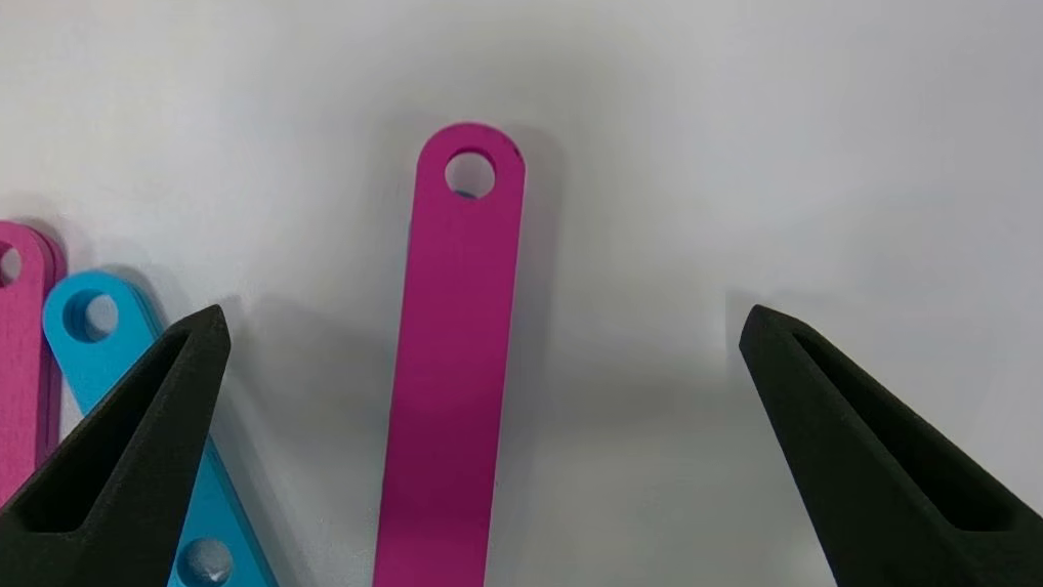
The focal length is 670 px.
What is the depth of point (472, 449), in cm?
11.9
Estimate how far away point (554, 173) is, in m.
0.135
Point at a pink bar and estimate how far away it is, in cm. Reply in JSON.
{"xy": [446, 410], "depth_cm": 11.9}
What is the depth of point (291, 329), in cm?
13.2
